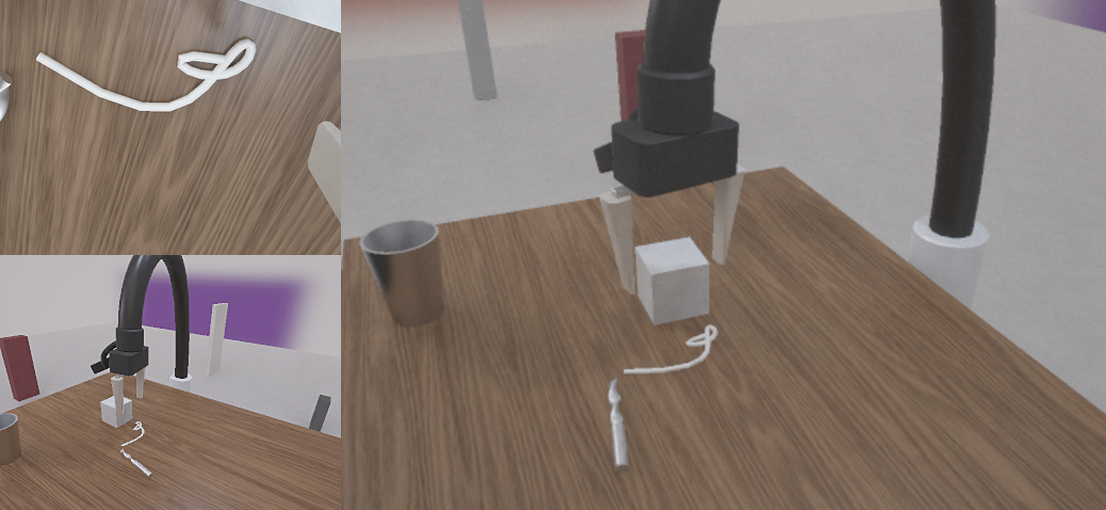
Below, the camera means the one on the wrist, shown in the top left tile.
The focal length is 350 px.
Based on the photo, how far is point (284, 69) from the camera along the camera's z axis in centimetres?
18.0

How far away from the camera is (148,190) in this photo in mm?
226

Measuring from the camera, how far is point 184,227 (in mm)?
243

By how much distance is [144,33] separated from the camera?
170mm

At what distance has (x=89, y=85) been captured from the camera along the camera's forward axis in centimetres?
18.1

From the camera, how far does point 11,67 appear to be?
18.1 cm

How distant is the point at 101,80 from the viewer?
184 millimetres

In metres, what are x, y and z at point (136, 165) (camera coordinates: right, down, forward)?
(-0.021, 0.023, 0.215)

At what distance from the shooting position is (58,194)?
0.23m

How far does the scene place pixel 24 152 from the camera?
211 mm

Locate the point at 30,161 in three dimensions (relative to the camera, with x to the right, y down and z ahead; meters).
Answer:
(-0.086, 0.021, 0.215)
